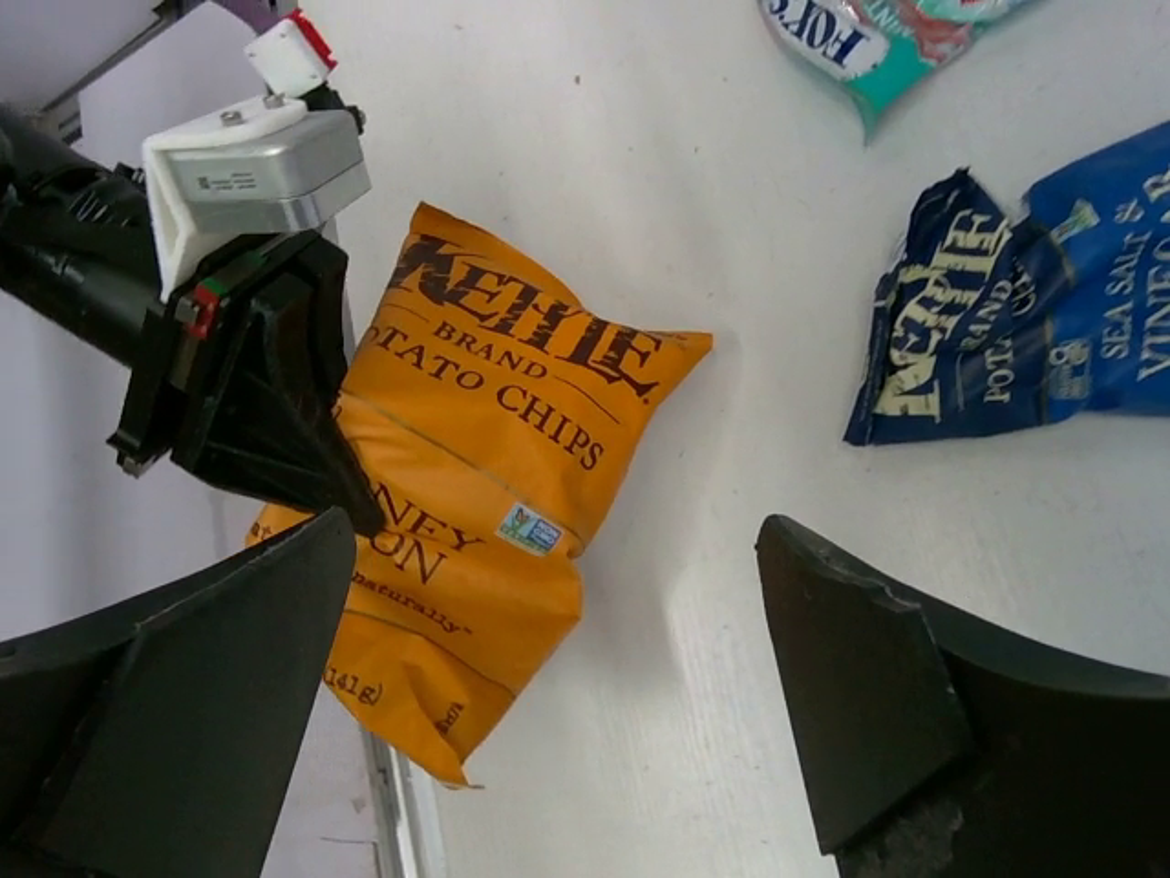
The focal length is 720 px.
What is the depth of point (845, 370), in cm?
37.9
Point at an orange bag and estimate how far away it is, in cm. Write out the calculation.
Location: (498, 406)
Opposite edges: (359, 720), (562, 283)
Size in pixels = sqrt((562 - 359)^2 + (720 - 283)^2) = 482 px
Real size: about 21.1 cm
Distance from the camera = focal length * real size / size in pixels = 720 * 21.1 / 482 = 31.5 cm
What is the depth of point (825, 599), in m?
0.112
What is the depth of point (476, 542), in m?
0.307
